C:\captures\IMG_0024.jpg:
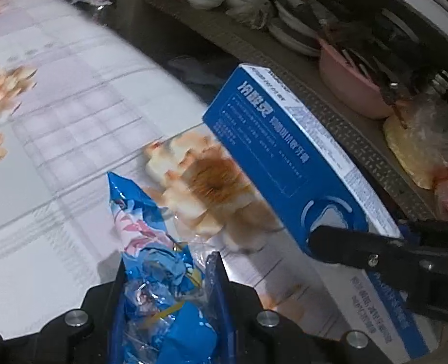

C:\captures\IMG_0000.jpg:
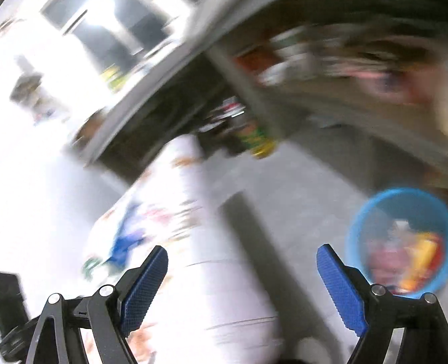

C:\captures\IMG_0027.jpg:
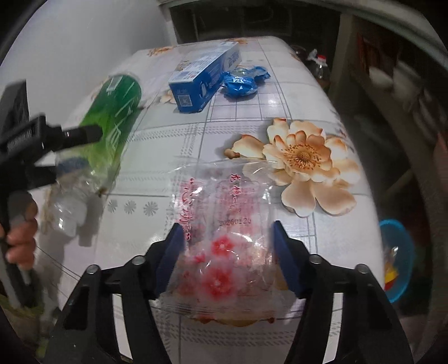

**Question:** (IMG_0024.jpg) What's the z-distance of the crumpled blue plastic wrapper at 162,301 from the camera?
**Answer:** 8.5 cm

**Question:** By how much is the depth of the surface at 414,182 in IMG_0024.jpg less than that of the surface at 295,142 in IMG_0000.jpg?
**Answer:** 46.0 cm

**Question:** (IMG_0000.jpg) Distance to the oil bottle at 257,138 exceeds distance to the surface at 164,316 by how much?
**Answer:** 85.9 cm

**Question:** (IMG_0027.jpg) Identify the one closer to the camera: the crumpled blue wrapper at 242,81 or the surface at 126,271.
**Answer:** the surface at 126,271

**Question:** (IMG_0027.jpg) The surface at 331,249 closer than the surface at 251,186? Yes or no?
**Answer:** yes

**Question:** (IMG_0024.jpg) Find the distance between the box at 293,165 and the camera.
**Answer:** 15.5 cm

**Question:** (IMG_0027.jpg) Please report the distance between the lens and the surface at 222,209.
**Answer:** 12.1 cm

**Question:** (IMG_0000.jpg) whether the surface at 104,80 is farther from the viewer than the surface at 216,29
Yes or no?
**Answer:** yes

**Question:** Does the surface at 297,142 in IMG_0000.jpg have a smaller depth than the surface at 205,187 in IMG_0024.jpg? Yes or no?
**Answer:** no

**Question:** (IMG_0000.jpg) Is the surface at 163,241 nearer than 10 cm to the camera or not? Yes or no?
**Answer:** no

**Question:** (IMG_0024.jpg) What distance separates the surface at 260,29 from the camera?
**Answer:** 76.9 cm

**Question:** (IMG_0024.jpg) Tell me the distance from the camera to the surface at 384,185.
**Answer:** 60.0 cm

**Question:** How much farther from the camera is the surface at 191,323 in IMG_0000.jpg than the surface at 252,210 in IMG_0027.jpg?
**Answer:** 5.7 cm

